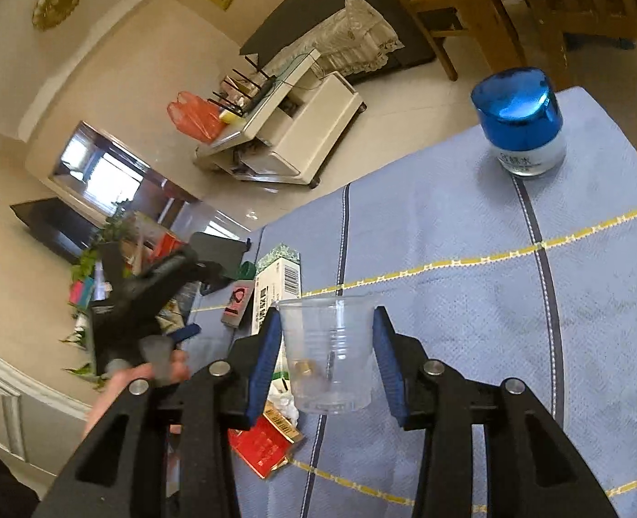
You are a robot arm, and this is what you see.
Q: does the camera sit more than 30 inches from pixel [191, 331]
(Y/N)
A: N
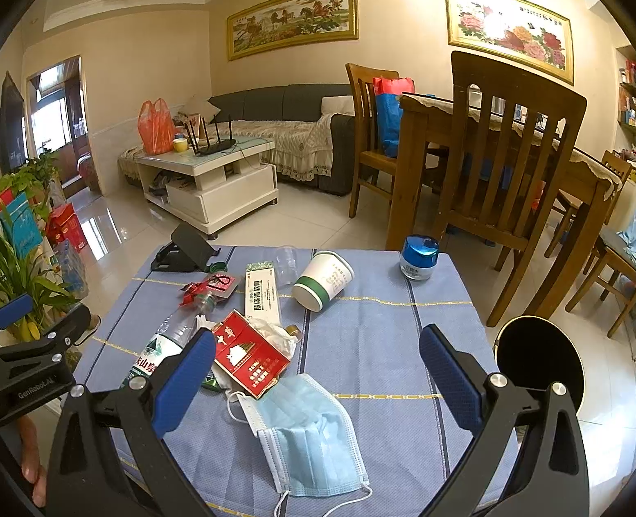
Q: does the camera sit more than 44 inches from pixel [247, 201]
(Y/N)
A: Y
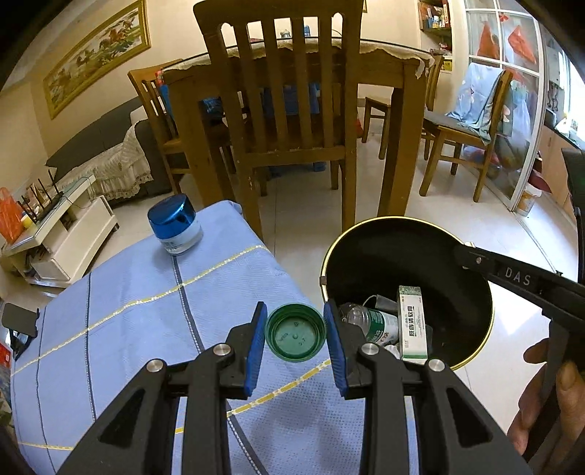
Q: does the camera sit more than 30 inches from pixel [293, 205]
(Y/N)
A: Y
